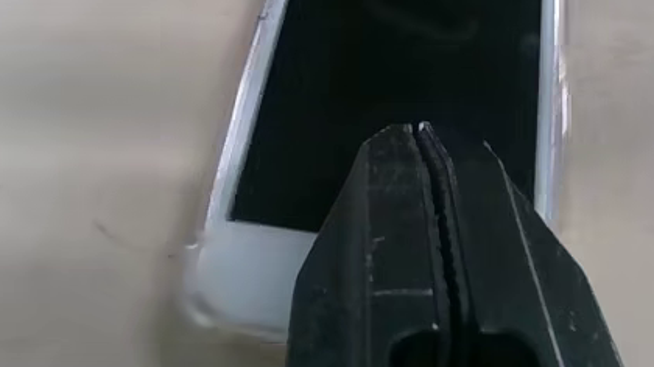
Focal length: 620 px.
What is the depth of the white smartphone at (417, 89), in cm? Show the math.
True size ≈ 6.2 cm
Endpoints: (254, 39), (562, 134)
Size in the image = √((562 - 254)² + (134 - 39)²) = 322 px
Depth = focal length × true size / size in the image = 620 × 6.2 / 322 = 11.9 cm
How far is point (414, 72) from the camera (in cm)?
11.6
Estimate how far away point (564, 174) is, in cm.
10.9
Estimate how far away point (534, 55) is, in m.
0.118
